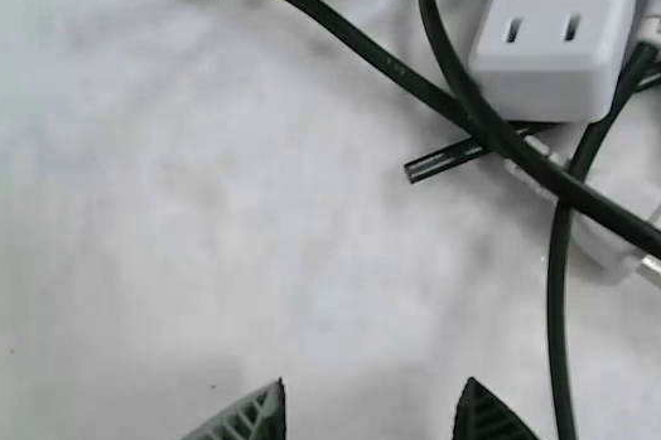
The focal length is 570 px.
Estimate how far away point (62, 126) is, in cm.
15.0
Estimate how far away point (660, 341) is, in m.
0.12
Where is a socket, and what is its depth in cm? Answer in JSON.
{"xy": [545, 49], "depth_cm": 12.0}
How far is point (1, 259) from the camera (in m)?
0.15
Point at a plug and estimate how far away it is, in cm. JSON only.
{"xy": [603, 247], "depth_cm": 12.2}
